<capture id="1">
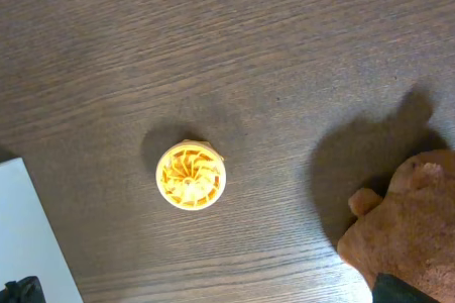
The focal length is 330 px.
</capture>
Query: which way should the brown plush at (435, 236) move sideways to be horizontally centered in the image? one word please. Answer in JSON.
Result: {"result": "left"}
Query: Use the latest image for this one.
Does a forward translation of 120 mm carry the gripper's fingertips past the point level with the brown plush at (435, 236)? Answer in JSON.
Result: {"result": true}
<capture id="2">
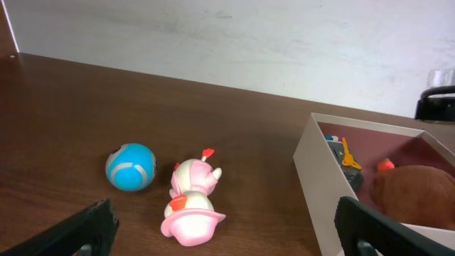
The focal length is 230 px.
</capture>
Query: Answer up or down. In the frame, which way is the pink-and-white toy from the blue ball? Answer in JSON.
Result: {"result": "down"}
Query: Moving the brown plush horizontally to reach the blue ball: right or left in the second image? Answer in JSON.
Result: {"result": "left"}
